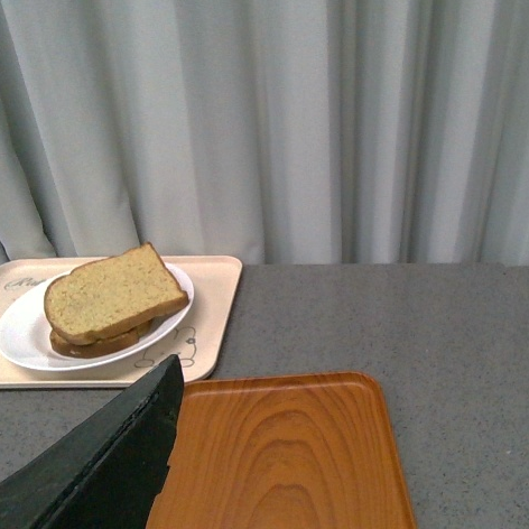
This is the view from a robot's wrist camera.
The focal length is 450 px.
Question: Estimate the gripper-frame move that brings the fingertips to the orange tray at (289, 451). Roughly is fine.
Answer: Left 4 cm / down 28 cm / forward 19 cm

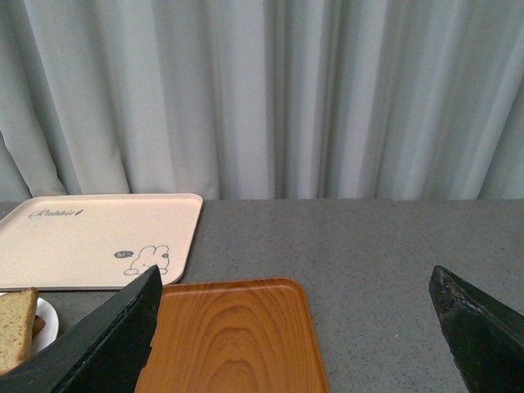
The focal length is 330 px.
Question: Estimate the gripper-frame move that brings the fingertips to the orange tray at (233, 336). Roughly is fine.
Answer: Left 4 cm / down 28 cm / forward 19 cm

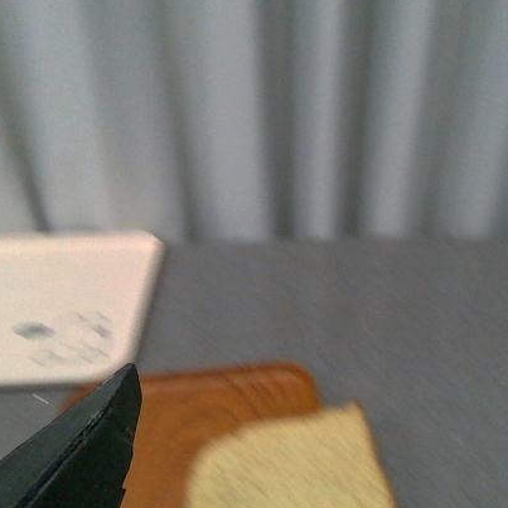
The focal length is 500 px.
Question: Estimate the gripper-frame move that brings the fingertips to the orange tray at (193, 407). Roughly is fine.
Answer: Left 10 cm / down 25 cm / forward 23 cm

